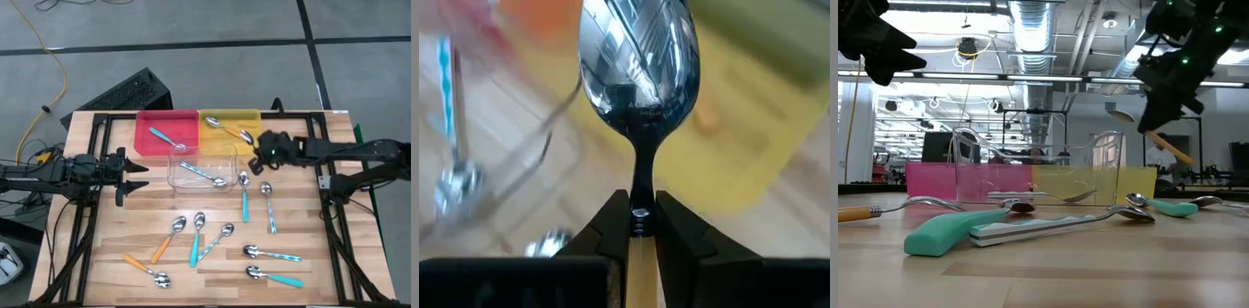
(1) Of the orange-handled spoon at (636, 51) and the spot at pixel (521, 48), which has the smaller depth? Answer in a sentence.
Solution: The orange-handled spoon at (636, 51) is closer.
(2) What is the depth value of the spot at pixel (617, 224)? Measure in centimetres. Answer in a sentence.
Solution: The depth is 7.6 cm.
(3) Let me know the depth of the spot at pixel (607, 241). Measure in centimetres. Tell me briefly.
Solution: Estimated at 6.6 cm.
(4) Of the spot at pixel (754, 181) and the spot at pixel (667, 236), which one is farther from the camera? Answer in a sentence.
Solution: My answer is the spot at pixel (754, 181).
